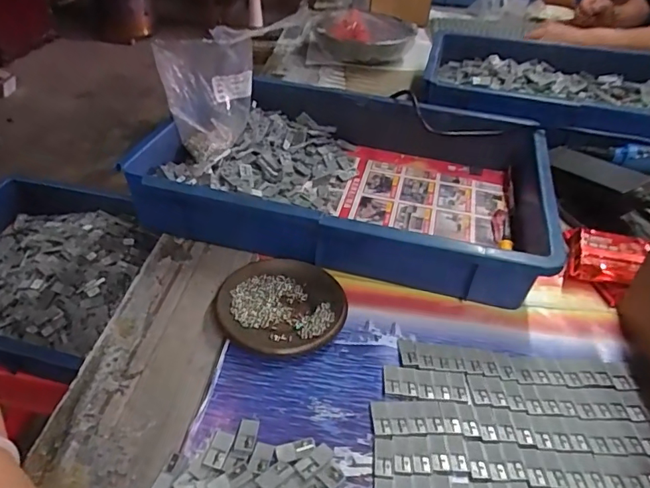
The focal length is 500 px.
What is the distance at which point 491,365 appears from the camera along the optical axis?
1.383 ft

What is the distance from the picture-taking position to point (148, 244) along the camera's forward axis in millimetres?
724

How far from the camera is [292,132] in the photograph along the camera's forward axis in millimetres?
682

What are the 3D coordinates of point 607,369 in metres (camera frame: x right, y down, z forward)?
(0.241, 0.107, 0.425)

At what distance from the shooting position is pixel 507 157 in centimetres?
65.1

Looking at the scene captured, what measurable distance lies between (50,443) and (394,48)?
0.837 metres

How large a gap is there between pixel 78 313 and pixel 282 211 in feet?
1.057

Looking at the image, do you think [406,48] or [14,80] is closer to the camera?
[406,48]

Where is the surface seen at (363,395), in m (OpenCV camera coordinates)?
(0.031, 0.121, 0.398)

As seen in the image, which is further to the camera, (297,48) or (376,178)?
(297,48)

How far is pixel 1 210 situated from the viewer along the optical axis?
0.803 m

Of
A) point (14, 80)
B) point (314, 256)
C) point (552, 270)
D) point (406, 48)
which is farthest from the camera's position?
point (14, 80)

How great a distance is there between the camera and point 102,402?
0.379 metres

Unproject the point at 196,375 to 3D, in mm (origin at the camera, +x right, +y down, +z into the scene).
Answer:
(-105, 108, 408)

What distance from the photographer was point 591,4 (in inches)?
42.86

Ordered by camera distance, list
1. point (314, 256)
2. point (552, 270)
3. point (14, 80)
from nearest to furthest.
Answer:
point (552, 270) → point (314, 256) → point (14, 80)

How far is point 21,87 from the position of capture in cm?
245.7

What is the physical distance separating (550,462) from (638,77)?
778 millimetres

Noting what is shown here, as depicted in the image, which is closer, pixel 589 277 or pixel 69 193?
pixel 589 277

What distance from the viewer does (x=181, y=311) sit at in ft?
1.486

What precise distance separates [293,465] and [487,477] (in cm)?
13.6

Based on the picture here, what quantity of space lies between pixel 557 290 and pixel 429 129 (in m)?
0.256

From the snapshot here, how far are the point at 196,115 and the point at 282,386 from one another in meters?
0.348
